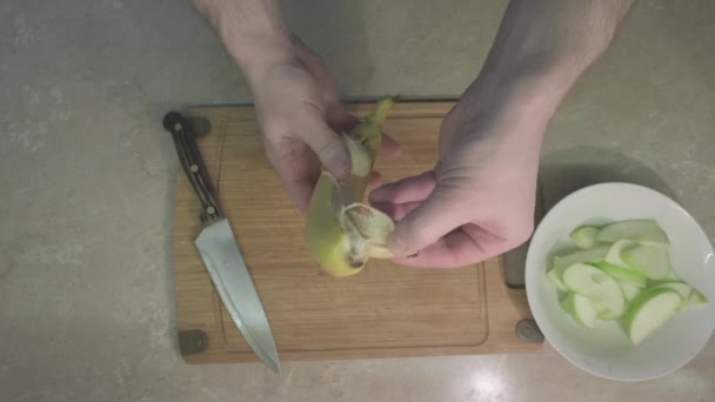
Which of these is closer to the viewer: the wooden cutting board near (321, 296) or the peeled fruit near (346, 208)?
=> The peeled fruit.
What is the depth value of the kitchen knife near (222, 248)?
=> 68.5cm.
Quick one: depth of the green apple slice near (634, 233)?
=> 64.1cm.
What's the depth to the spot at pixel (25, 218)?
=> 73.0cm.
